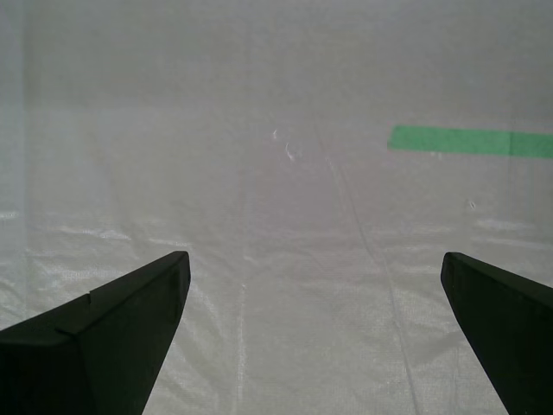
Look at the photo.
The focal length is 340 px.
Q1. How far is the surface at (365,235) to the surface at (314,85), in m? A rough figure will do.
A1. 0.12m

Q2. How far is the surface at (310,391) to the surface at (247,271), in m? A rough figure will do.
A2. 0.11m

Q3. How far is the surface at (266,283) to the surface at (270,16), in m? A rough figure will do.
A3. 0.21m

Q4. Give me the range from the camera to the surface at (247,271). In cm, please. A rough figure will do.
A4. 27cm

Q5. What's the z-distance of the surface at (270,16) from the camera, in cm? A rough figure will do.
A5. 26cm

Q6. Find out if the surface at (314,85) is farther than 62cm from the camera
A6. no

